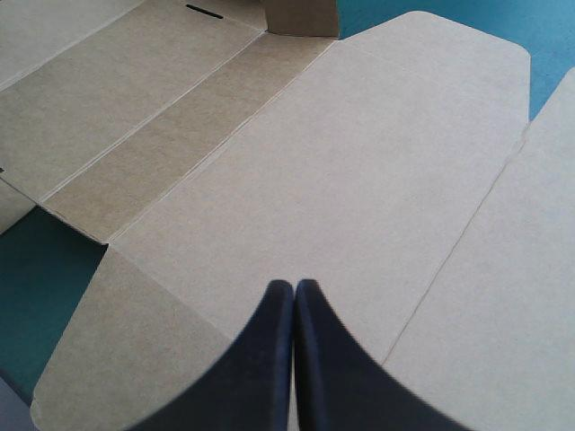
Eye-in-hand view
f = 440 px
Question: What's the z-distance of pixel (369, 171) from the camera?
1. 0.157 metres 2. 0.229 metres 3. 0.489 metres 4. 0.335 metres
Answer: 4

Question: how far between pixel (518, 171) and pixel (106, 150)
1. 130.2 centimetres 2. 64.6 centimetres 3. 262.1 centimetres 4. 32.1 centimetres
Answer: 4

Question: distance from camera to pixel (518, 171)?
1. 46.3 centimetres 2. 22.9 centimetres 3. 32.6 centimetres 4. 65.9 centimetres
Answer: 3

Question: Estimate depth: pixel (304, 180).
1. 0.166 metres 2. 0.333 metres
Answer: 2

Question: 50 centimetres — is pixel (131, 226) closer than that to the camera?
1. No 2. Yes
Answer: 2

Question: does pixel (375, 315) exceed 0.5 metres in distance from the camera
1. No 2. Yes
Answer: 1

